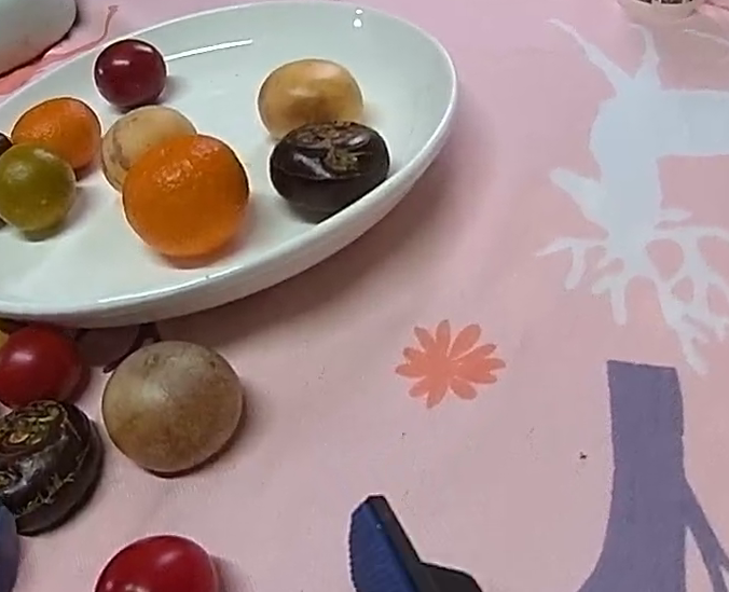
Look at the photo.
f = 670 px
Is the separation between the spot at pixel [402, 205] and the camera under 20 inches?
Yes
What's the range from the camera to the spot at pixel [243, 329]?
8.8 inches
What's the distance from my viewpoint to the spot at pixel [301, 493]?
7.0 inches
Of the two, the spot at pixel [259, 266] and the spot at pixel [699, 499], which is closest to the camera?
The spot at pixel [699, 499]
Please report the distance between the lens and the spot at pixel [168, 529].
6.8 inches
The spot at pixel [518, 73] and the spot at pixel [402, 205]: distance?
4.7 inches
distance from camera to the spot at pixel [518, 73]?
12.7 inches
